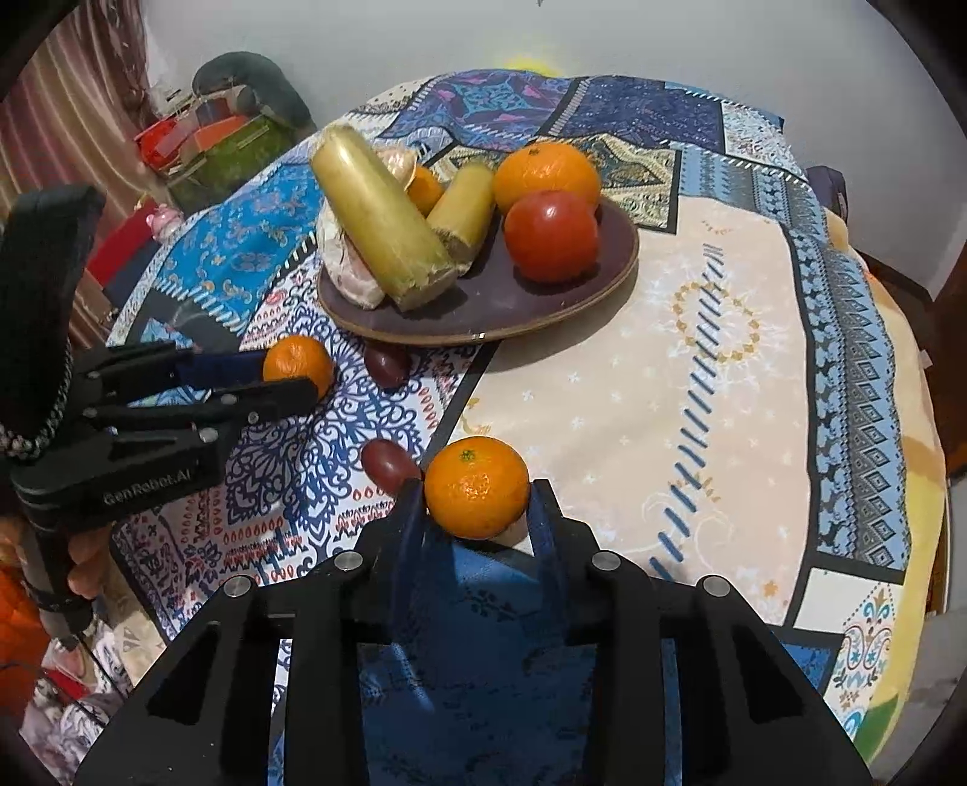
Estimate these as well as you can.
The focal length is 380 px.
[request] If you slide a card upward over the picture from the bottom, which of the red tomato at 549,227 or the orange at 478,481 disappears later?
[reply] The red tomato.
[request] Cropping slivers off the image's lower edge, which object is lost sooner, the red tomato at 549,227 or the orange at 478,481?
[reply] The orange.
[request] To push the patchwork cloth at 737,418 off the nearer of the photo's left and right edges, which side of it do I poke, left or right?
[reply] Left.
